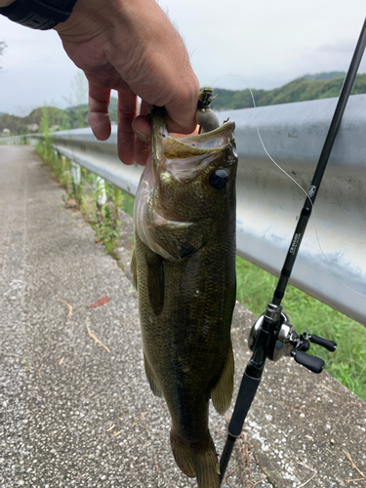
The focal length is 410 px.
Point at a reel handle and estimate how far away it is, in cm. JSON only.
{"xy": [308, 361], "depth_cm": 48.7}
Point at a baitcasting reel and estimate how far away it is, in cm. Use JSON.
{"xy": [289, 341], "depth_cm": 50.5}
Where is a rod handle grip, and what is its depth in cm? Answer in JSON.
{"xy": [243, 403], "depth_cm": 52.4}
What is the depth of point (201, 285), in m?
0.460
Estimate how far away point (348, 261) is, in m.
0.437
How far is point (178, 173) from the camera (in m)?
0.468
